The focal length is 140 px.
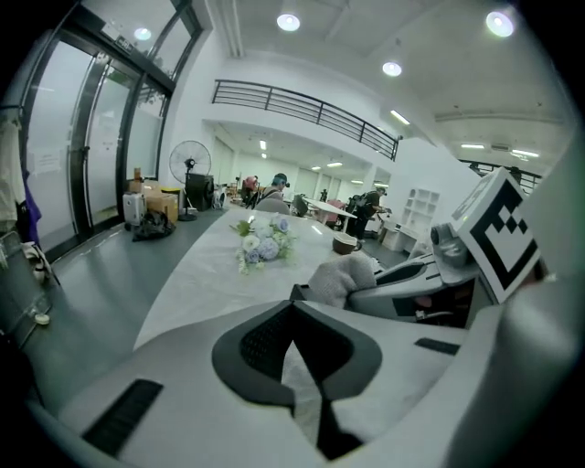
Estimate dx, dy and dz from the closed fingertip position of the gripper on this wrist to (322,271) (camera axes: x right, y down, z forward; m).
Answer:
(0.027, -0.010, 0.042)

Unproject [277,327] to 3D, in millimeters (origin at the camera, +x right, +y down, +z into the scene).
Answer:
(-9, 63, 82)

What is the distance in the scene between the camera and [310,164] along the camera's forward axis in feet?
16.376

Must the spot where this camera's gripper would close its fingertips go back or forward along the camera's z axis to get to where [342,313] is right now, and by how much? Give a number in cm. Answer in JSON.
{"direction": "back", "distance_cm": 3.0}

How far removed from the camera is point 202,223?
2.208m

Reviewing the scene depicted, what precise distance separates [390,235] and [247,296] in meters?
4.074

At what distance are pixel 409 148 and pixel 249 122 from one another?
182.74 inches

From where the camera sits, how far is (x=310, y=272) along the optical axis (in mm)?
377

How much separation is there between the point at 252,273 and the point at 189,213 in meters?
2.972

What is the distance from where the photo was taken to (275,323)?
81 millimetres

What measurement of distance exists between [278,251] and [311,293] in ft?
0.709

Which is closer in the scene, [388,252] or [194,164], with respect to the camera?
[194,164]

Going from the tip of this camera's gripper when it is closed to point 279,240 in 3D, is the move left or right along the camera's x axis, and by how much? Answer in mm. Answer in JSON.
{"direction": "left", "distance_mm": 42}

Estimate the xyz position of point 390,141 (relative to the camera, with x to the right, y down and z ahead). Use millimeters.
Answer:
(3313, -3075, 3508)

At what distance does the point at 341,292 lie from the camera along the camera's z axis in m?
0.138

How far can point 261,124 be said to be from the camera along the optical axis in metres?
2.957

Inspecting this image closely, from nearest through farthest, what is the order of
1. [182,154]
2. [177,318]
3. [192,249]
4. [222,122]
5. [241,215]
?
1. [177,318]
2. [192,249]
3. [241,215]
4. [182,154]
5. [222,122]

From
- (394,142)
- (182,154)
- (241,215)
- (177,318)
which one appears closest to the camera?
(177,318)

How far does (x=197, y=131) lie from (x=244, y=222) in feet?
13.008

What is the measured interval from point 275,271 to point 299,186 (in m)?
5.452

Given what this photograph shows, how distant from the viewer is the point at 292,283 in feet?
1.039

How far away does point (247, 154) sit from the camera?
5067 mm

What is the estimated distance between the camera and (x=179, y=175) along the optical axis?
2.086m

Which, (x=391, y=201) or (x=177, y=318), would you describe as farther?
(x=391, y=201)

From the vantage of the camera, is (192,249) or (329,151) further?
(329,151)

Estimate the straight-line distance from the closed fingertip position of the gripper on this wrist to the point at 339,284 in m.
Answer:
0.054

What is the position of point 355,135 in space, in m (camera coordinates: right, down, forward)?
(1.895, -2.901, 3.388)
